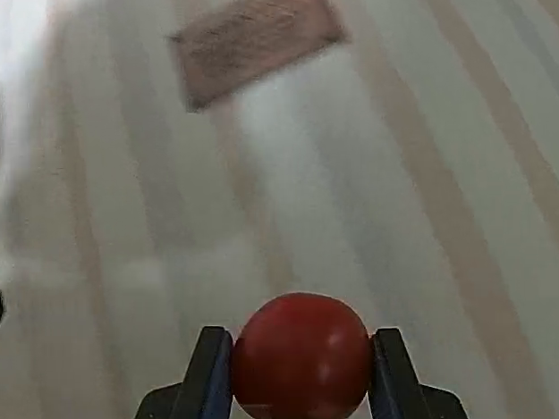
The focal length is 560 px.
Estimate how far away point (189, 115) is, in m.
0.233
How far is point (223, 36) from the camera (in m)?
0.241
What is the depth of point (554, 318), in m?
0.167
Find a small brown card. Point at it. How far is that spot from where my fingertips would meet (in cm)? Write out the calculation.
Where the fingertips would meet: pixel (302, 355), depth ≈ 12.9 cm
Small brown card: pixel (284, 21), depth ≈ 23.2 cm
Forward = object depth - fingertip depth = 23.2 - 12.9 = 10.3 cm
Right of the fingertips ≈ -0.7 cm
Down from the fingertips ≈ -11.6 cm
Total distance = √(forward² + right² + down²) = √(10.3² + (-0.7)² + (-11.6)²) = 15.5 cm
